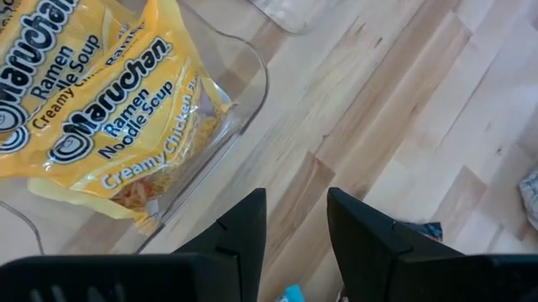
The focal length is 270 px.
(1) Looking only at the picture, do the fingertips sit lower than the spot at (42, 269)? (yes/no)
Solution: No.
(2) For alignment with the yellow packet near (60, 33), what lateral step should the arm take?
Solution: Left: 144 millimeters.
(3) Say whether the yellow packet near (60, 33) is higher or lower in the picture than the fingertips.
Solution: Higher.
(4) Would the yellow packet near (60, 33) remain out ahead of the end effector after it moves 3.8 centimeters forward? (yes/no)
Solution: Yes.
